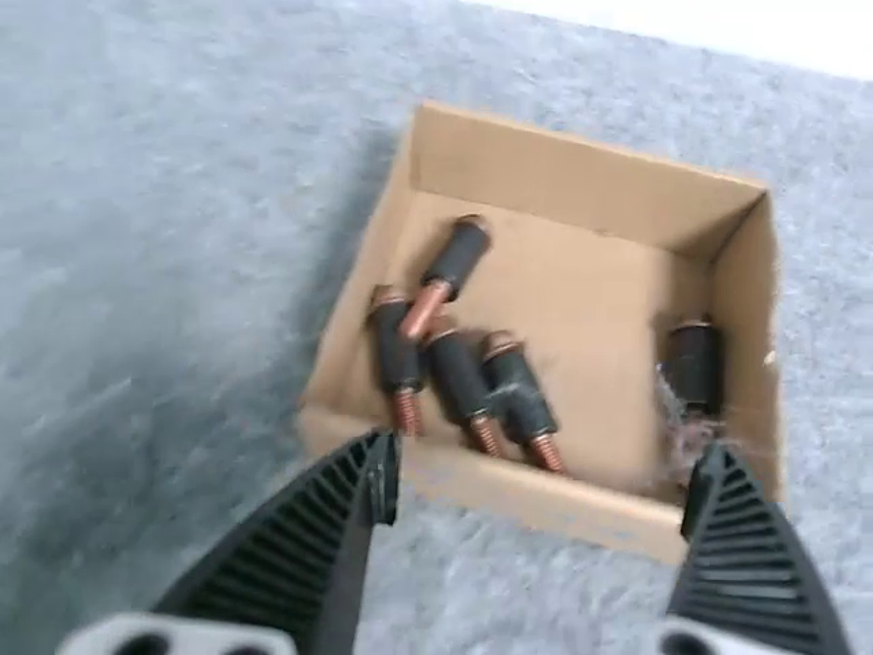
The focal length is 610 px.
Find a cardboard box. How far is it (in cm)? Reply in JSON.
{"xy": [617, 242], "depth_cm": 29.0}
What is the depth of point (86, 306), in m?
0.248
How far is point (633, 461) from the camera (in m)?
0.237
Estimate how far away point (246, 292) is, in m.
0.259
